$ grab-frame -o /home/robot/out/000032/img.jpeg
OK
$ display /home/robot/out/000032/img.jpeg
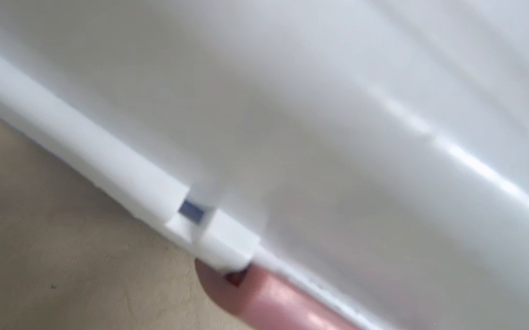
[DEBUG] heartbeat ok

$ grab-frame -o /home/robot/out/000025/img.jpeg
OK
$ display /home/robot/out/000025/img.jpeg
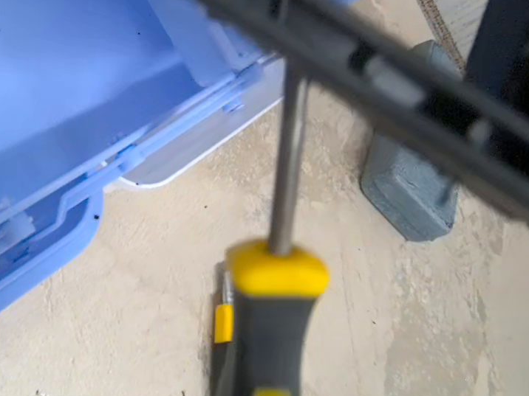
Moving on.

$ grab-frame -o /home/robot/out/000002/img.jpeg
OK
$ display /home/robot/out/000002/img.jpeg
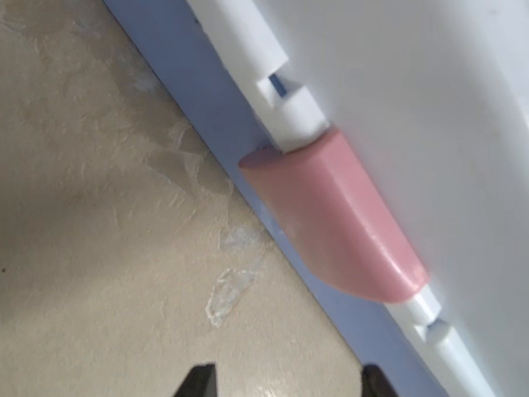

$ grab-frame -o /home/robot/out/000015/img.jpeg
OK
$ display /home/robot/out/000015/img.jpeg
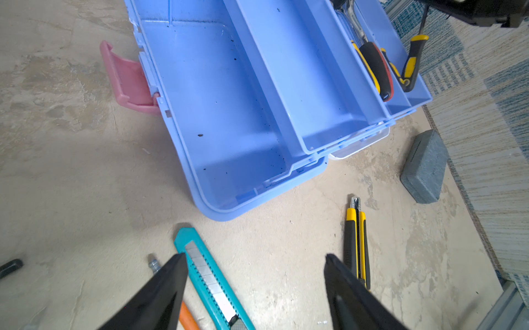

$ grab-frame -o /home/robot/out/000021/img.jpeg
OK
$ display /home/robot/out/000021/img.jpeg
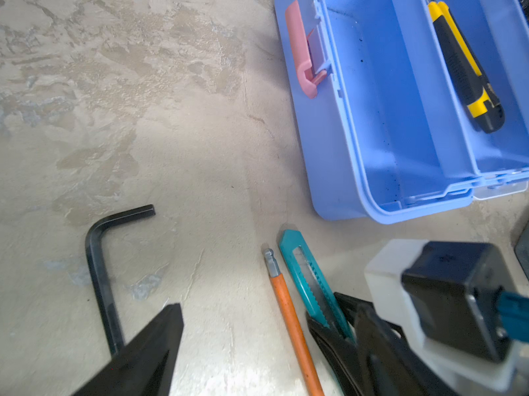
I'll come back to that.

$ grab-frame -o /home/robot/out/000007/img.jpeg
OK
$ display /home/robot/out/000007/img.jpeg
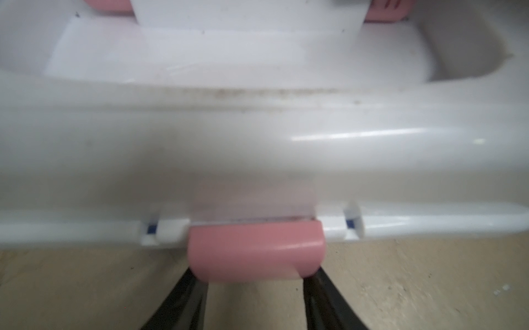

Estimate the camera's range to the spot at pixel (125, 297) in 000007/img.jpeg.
Around 128 millimetres.
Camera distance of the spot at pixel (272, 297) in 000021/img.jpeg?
That's 193 millimetres.
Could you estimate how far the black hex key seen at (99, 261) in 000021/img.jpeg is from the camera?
It's 151 millimetres away.
